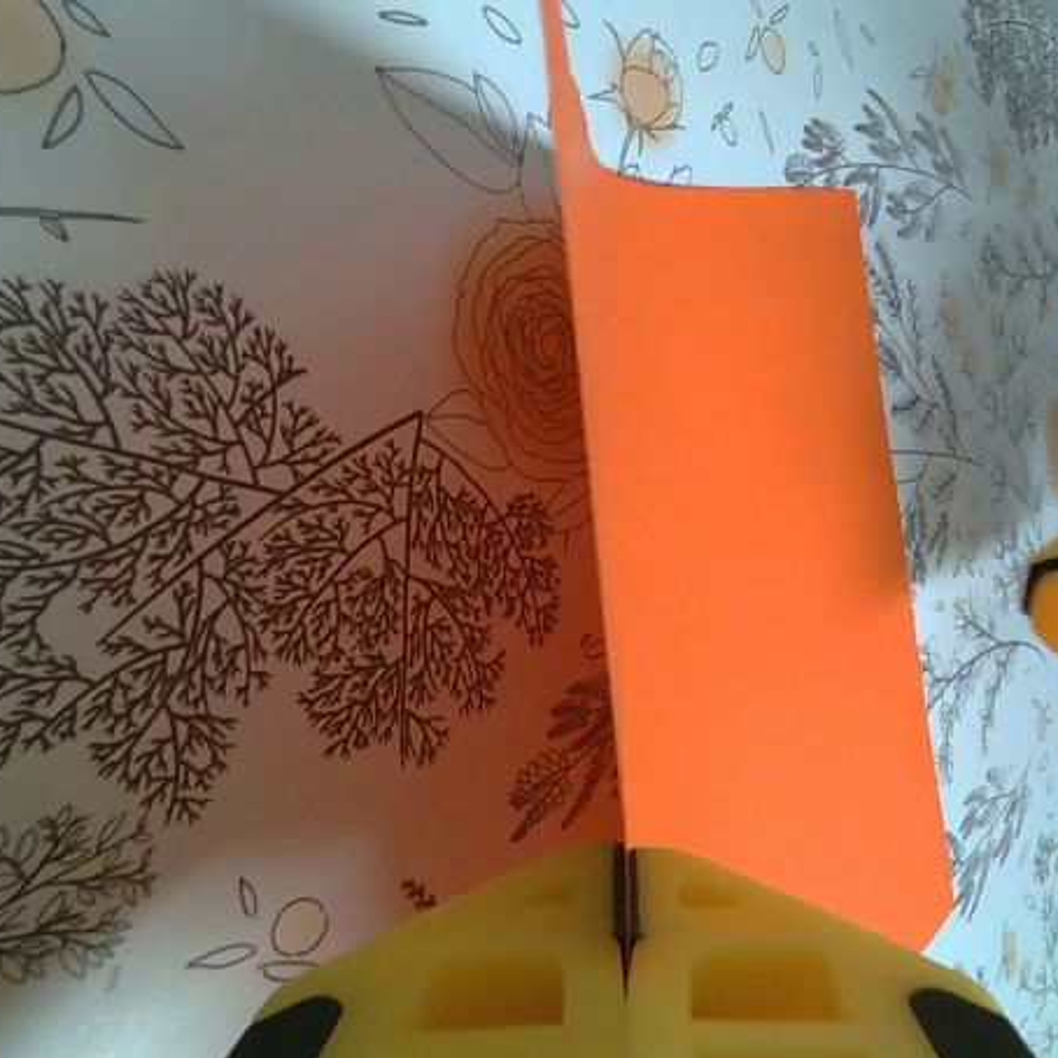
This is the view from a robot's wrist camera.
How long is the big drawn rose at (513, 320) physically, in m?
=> around 0.039 meters
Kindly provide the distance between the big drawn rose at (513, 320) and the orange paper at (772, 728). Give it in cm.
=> 9.6 centimeters or so.
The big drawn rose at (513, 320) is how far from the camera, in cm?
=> About 13.8 centimeters from the camera.
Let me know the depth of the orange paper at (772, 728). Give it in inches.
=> Approximately 7.2 inches.
